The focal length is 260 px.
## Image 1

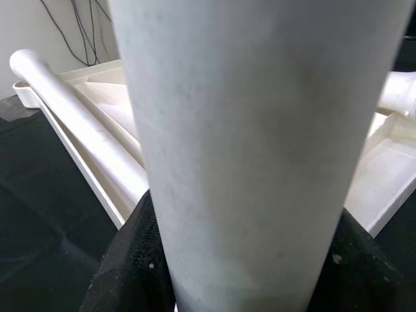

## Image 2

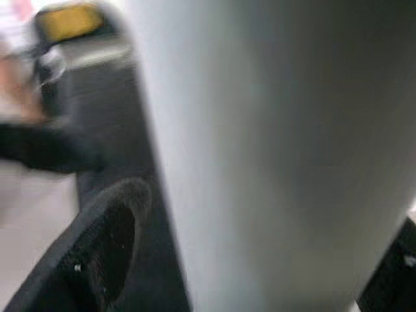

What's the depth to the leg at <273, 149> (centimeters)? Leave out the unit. 5.1
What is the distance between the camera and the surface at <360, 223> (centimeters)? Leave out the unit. 5.6
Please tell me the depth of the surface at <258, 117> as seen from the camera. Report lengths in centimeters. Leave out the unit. 5.1
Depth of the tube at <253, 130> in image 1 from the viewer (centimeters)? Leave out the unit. 4.8
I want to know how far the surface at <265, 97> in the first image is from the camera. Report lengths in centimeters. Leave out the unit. 4.5
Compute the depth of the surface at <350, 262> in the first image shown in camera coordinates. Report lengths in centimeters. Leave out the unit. 6.2
